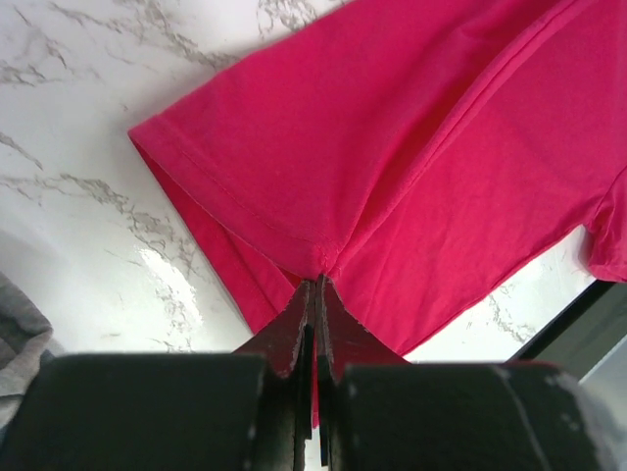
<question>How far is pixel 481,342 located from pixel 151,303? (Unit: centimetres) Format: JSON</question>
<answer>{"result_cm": 34.2}</answer>
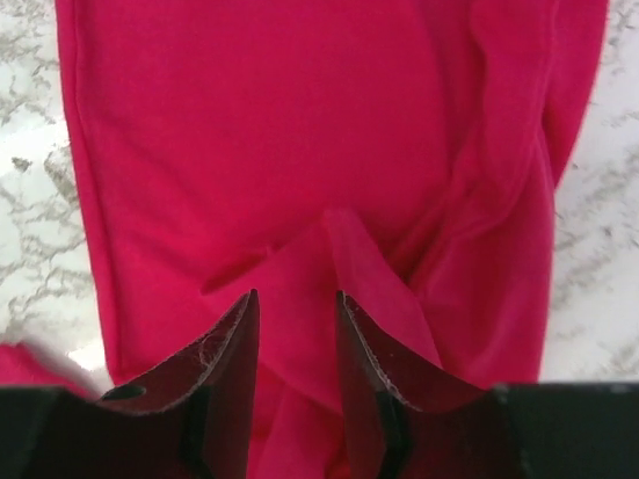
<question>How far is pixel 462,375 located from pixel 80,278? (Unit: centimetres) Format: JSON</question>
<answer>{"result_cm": 17.7}</answer>
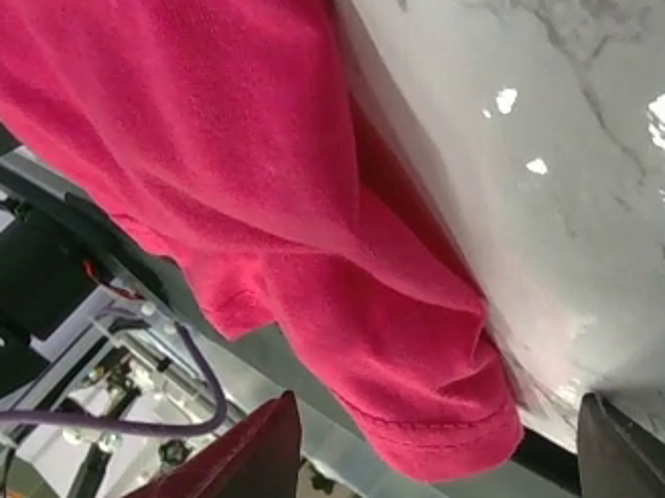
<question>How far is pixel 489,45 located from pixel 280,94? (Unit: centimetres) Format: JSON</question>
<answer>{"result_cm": 3.1}</answer>
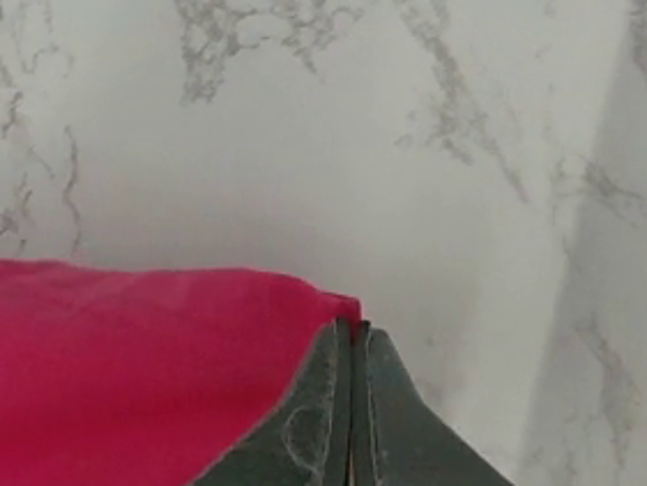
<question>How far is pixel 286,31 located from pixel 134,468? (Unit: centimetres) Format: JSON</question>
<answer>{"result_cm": 18.5}</answer>
